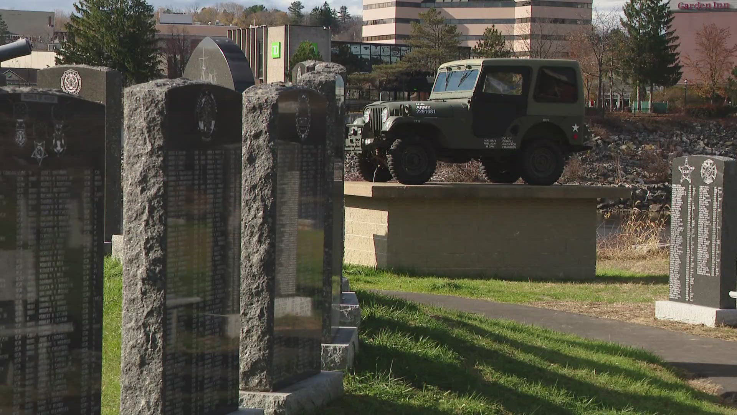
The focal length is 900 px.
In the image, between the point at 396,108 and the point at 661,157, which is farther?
the point at 661,157

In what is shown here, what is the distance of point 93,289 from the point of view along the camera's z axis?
3629 mm

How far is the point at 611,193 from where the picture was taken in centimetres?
1481

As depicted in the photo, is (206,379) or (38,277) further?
(206,379)

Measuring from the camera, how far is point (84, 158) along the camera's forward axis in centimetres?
352

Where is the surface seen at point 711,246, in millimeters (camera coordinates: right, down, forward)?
(3696, 420, 9750)

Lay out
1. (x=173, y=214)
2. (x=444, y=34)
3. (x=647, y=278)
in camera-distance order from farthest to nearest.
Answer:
(x=444, y=34) → (x=647, y=278) → (x=173, y=214)

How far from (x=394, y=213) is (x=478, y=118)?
2441mm

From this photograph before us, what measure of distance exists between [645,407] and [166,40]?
6195 cm

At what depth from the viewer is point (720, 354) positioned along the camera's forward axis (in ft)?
27.1

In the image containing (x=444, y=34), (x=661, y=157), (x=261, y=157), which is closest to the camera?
(x=261, y=157)

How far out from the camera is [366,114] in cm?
1480

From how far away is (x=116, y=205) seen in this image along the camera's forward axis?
33.6 feet

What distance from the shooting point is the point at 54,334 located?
11.3 feet

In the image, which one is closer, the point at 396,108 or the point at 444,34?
the point at 396,108

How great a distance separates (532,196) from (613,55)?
4949 centimetres

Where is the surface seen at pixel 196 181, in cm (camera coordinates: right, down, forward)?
(-76, -11, 399)

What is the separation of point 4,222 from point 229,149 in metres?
1.24

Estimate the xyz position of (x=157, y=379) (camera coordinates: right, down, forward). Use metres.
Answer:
(-0.90, 0.73, 3.85)

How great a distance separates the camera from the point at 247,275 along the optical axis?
475 centimetres

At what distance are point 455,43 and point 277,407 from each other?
57.2 meters

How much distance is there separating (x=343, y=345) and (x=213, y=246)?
1916 millimetres

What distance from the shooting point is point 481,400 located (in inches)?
230
